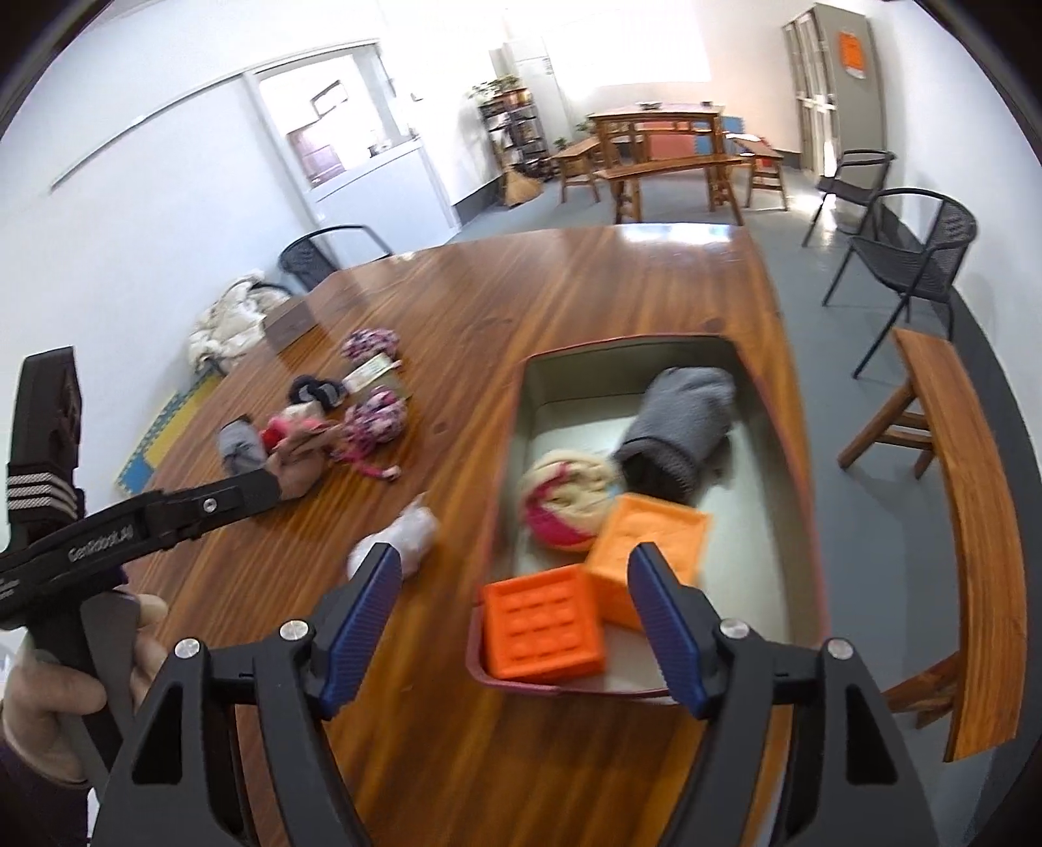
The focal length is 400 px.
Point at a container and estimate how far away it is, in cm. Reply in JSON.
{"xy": [807, 587], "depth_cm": 15.5}
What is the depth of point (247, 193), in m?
1.503
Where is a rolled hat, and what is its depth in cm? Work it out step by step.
Location: (568, 500)
Edges: (558, 550), (576, 452)
Apparent size = √((576 − 558)² + (550 − 452)²) = 100 px
Actual size ≈ 6.1 cm
Depth = focal length × actual size / apparent size = 400 × 6.1 / 100 = 24.4 cm
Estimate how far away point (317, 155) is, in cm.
185.5
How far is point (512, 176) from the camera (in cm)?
312.7
